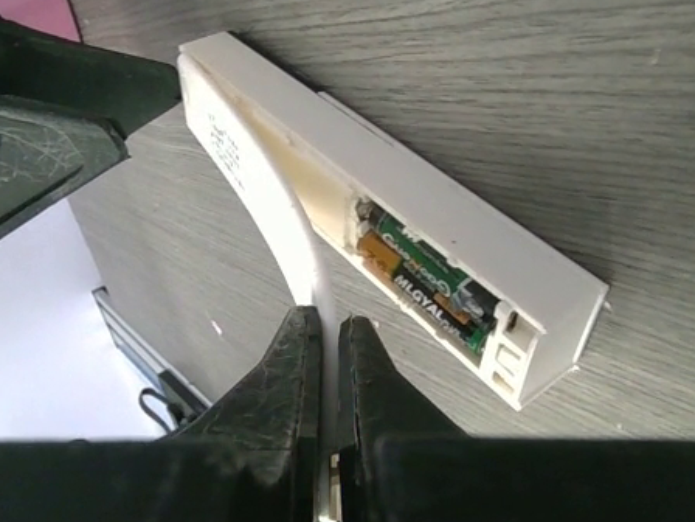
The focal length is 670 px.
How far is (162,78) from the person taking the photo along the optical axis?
24.2cm

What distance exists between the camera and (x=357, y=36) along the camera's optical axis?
0.575 ft

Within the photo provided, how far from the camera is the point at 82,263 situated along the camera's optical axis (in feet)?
2.51

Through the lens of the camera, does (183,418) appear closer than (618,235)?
No

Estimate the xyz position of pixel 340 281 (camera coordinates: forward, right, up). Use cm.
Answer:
(24.8, -0.3, -0.8)

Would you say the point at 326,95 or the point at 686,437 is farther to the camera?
the point at 326,95

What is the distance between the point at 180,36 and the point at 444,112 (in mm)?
147

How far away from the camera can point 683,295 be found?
0.426 ft

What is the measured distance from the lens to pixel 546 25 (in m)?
0.13

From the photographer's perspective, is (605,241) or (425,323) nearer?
(605,241)

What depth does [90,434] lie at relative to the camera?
0.82 meters

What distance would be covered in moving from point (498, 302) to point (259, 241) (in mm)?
168

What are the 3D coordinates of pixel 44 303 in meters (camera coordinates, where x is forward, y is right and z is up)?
(0.749, -0.340, -0.047)

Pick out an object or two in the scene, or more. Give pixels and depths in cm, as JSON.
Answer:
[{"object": "remote", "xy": [470, 230], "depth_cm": 15.3}]

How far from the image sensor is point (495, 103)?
147mm

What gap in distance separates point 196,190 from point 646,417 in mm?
240

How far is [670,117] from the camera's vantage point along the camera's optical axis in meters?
0.12
